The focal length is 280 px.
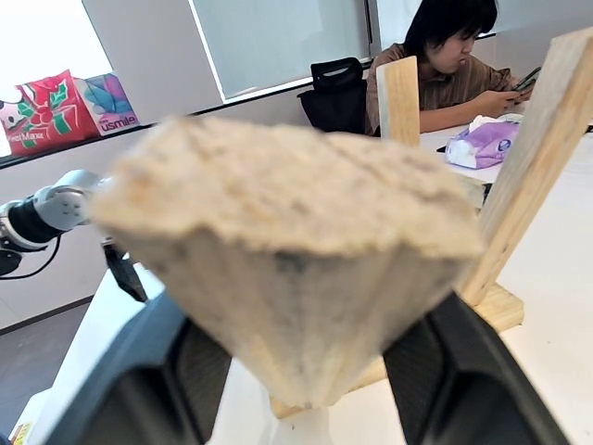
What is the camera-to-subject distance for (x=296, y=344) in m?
0.066

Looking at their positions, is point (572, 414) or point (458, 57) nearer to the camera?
point (572, 414)

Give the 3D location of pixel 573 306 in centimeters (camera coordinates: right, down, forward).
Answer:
(25.9, 6.7, 26.4)

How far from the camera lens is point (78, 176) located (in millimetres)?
354

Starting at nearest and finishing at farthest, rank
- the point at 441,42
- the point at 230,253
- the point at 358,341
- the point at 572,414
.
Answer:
1. the point at 230,253
2. the point at 358,341
3. the point at 572,414
4. the point at 441,42

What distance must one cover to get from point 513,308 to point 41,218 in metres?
0.534

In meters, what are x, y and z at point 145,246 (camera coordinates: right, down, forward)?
(-0.026, 0.002, 0.046)

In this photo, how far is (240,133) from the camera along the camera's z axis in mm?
57

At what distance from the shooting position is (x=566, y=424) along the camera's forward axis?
185 mm

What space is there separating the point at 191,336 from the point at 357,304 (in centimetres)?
3.6

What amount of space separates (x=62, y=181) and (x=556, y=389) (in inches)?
21.31

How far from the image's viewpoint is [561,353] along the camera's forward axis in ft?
0.749

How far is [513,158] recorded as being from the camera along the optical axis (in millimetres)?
182

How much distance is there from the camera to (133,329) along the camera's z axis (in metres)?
0.061

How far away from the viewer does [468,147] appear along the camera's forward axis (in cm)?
60.1

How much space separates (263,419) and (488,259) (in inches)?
8.86

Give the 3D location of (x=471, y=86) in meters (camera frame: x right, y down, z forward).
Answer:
(0.620, -0.544, 1.022)

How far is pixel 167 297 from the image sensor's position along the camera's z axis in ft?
0.220

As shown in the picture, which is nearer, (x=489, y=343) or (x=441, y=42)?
(x=489, y=343)

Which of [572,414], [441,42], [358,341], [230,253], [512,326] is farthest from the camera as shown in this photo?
[441,42]

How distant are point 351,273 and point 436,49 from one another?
1.150m

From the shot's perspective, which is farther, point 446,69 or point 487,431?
point 446,69
